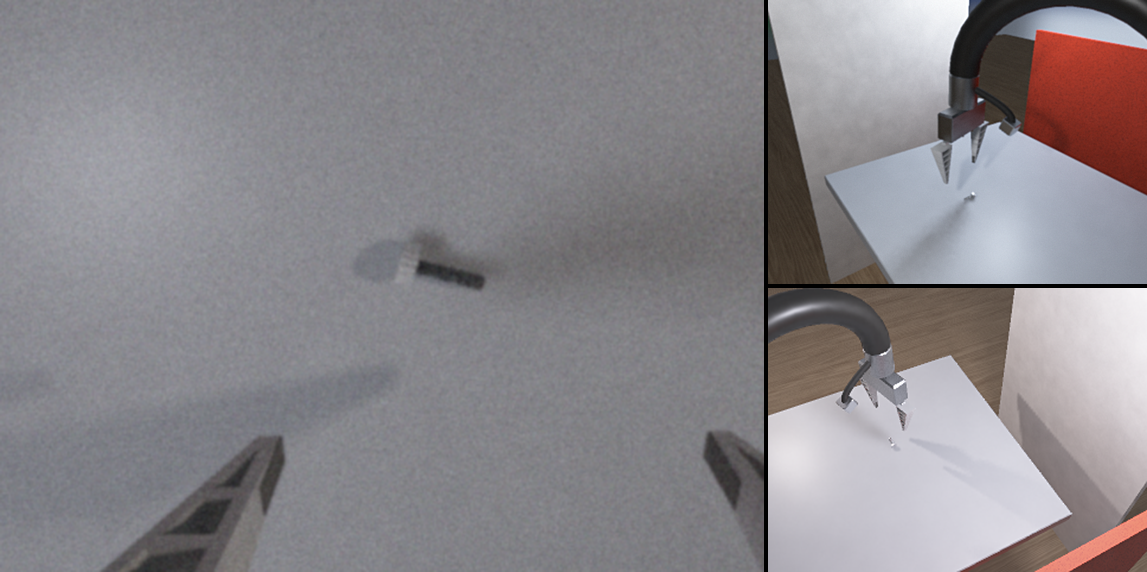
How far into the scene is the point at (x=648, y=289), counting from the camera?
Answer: 21.2 cm
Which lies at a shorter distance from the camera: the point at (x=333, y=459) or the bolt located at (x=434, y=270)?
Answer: the bolt located at (x=434, y=270)
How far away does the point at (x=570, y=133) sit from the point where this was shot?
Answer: 19.4 cm
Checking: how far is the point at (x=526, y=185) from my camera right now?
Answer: 20.2 cm
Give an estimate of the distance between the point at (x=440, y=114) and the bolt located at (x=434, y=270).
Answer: 4.9 cm
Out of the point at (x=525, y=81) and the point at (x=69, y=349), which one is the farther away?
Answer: the point at (x=69, y=349)
